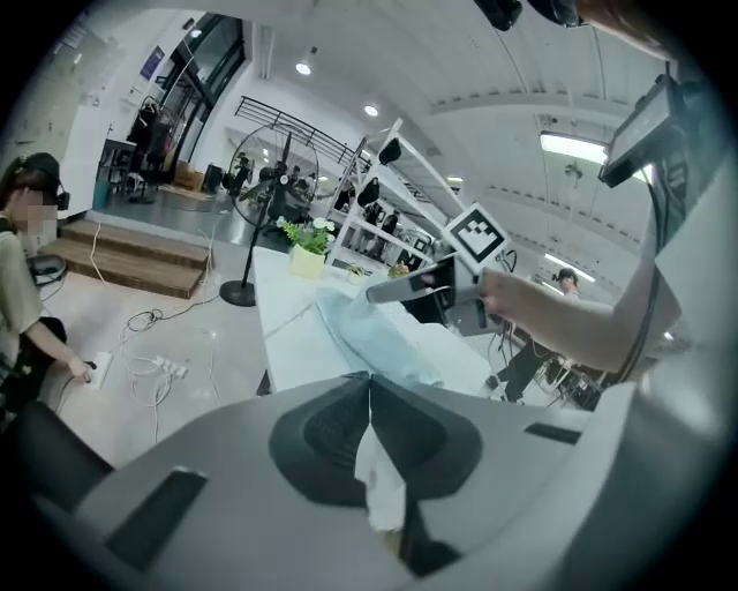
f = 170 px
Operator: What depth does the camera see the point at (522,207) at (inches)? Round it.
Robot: about 89 in
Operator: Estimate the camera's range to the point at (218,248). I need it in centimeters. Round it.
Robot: about 143 cm
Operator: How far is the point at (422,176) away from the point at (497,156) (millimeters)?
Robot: about 1395 mm
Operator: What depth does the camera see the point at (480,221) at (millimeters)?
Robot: about 180 mm
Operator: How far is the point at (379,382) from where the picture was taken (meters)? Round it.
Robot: about 0.10 m
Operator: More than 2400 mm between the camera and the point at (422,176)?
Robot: no
